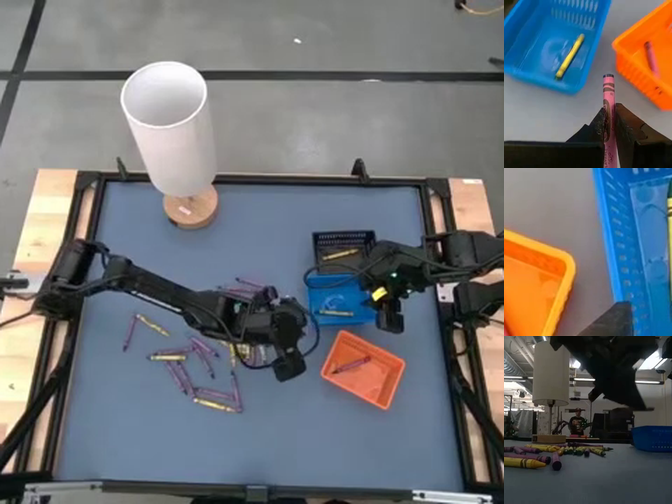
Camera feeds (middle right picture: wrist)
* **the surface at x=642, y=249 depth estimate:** 25 centimetres.
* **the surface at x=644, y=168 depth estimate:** 24 centimetres.
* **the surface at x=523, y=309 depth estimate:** 26 centimetres.
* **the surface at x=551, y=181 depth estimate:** 27 centimetres.
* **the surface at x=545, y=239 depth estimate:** 26 centimetres.
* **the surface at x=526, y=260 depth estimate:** 25 centimetres.
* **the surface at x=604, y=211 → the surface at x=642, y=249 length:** 6 centimetres.
